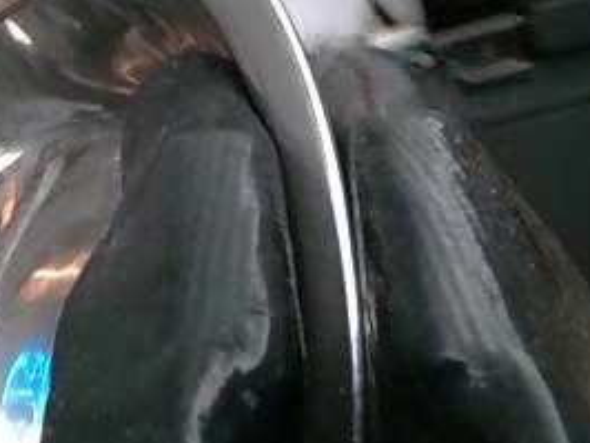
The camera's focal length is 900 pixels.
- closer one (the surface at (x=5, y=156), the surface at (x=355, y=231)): The surface at (x=355, y=231).
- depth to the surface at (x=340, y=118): 2.9 in.
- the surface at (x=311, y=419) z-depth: 2.6 in.
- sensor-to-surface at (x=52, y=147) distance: 6.4 in.
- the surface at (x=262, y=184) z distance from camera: 2.6 in.
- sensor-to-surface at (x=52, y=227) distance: 6.4 in.
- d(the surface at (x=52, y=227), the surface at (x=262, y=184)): 4.2 in.
